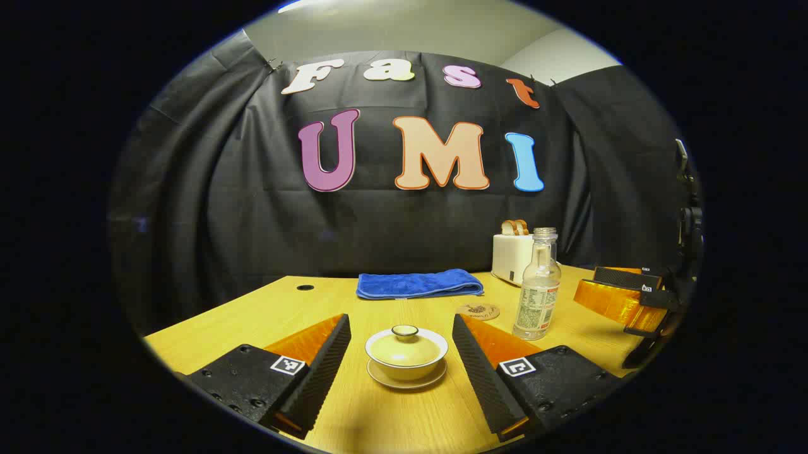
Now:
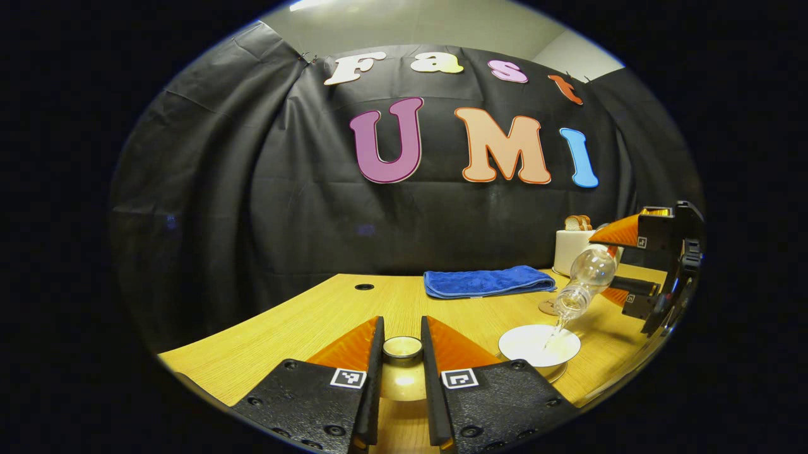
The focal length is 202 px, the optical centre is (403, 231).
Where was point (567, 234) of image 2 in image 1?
[502, 239]
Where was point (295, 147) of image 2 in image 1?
[248, 156]
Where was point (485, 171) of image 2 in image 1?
[418, 178]
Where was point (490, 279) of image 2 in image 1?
[417, 281]
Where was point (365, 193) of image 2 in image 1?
[309, 201]
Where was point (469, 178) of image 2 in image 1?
[401, 186]
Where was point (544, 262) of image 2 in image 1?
[483, 266]
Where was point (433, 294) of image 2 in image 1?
[361, 295]
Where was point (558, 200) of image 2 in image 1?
[497, 204]
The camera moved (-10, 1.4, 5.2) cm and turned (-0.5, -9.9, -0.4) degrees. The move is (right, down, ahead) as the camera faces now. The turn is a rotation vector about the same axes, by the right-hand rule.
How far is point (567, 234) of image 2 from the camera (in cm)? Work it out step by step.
Match in image 1: (502, 239)
Lens distortion: too large to triangulate
Depth by eye ≈ 49.7 cm
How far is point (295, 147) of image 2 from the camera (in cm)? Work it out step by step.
Match in image 1: (248, 156)
Lens distortion: too large to triangulate
Depth by eye ≈ 63.8 cm
